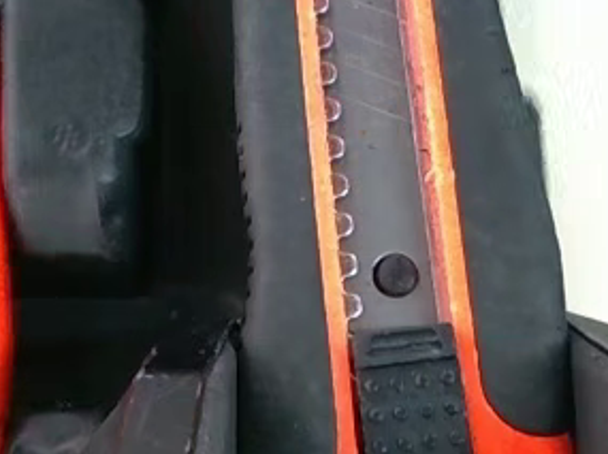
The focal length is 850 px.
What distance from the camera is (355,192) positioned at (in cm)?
10.4

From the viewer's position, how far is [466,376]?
3.65 inches

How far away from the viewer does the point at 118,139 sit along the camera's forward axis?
0.111 metres

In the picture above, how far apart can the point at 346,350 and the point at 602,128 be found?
0.082 m

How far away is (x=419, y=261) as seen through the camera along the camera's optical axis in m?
0.099

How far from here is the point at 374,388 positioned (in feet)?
0.301

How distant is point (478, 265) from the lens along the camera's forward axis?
0.322 ft

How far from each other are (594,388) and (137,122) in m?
0.065

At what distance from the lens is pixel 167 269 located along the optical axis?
11.8cm

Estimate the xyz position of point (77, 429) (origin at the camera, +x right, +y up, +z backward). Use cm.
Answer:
(-2.7, -2.4, -9.9)

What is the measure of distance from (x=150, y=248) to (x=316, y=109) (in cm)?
3.0

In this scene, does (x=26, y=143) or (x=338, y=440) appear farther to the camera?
(x=26, y=143)

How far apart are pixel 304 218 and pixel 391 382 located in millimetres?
23

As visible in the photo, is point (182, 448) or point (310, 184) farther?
point (310, 184)

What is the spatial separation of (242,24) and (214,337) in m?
0.045

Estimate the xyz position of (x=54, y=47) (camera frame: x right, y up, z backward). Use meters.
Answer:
(-0.033, 0.024, -0.116)

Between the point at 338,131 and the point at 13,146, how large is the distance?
4.2 cm

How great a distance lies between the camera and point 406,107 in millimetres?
108

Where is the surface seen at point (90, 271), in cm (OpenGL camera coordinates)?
(-2.8, -0.6, -11.2)

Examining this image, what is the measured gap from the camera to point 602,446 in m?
0.083
